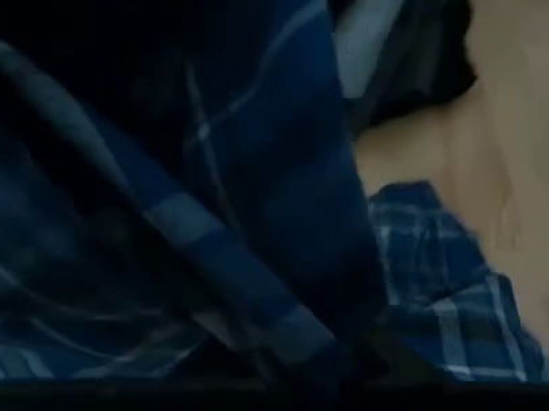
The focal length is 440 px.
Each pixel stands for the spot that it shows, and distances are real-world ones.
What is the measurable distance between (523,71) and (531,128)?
71 millimetres

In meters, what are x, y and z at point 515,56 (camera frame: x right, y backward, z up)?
(0.241, -0.457, 0.150)

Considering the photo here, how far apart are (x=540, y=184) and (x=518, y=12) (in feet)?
0.715

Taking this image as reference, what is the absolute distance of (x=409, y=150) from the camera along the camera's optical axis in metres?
0.408

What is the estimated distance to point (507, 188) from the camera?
384 mm

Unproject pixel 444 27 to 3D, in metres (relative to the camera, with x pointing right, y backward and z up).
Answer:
(0.147, -0.394, 0.155)

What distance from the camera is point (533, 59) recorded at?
45.4cm

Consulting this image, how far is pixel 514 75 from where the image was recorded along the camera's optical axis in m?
0.445

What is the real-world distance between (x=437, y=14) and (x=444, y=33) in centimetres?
1.7

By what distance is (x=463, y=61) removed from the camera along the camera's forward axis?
422 millimetres

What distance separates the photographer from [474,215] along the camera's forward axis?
37.2 centimetres

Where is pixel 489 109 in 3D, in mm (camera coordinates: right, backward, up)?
(201, -426, 90)

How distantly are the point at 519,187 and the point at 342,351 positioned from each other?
14.68 inches

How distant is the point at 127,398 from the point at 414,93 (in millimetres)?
400

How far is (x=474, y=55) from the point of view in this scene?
0.459 m

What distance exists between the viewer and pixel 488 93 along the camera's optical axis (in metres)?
0.435

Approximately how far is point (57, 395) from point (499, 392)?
0.036 meters

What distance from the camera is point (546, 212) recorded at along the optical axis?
37.1 cm
